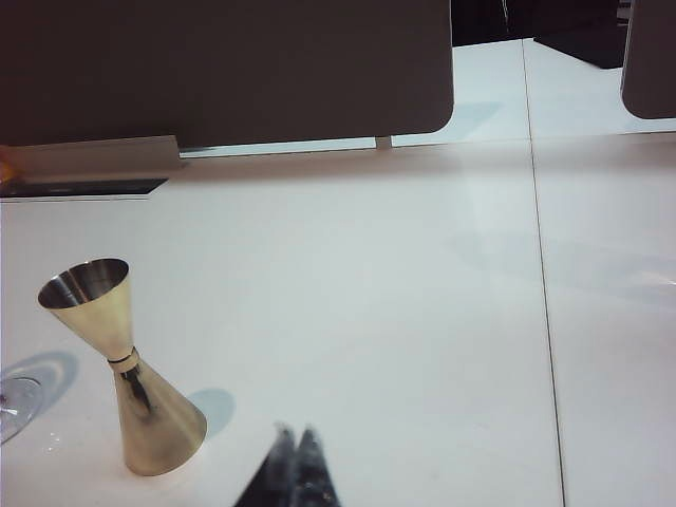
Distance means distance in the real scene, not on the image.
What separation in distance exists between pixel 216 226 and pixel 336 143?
10.34 inches

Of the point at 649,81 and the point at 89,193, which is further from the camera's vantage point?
the point at 89,193

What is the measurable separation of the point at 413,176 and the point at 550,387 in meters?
0.351

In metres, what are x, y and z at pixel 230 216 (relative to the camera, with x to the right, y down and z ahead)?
(-0.138, -0.044, 0.585)

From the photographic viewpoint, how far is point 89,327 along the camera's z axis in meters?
0.237

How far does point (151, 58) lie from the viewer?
0.684 meters

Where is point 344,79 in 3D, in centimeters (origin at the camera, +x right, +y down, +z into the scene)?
(0.1, -22.7, 63.3)

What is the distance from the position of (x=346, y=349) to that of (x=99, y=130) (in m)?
0.646

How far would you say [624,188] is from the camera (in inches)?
19.16

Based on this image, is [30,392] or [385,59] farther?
[385,59]

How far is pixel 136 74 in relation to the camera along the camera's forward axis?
70.5cm

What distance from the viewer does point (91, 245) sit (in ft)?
1.893

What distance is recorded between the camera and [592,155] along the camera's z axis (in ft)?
1.853

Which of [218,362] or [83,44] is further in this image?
[83,44]

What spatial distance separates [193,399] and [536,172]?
0.434m

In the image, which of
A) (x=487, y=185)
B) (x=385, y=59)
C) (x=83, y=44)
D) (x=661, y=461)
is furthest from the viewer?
(x=83, y=44)

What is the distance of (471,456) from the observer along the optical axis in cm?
26.3

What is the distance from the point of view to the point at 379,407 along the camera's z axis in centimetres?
30.2

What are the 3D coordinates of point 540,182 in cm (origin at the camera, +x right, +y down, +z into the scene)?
(21.5, -7.6, 52.8)

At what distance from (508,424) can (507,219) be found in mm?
244

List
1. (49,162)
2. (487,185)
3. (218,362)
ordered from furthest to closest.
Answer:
(49,162)
(487,185)
(218,362)

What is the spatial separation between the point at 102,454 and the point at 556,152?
556 millimetres

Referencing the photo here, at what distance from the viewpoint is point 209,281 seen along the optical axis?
0.462 metres
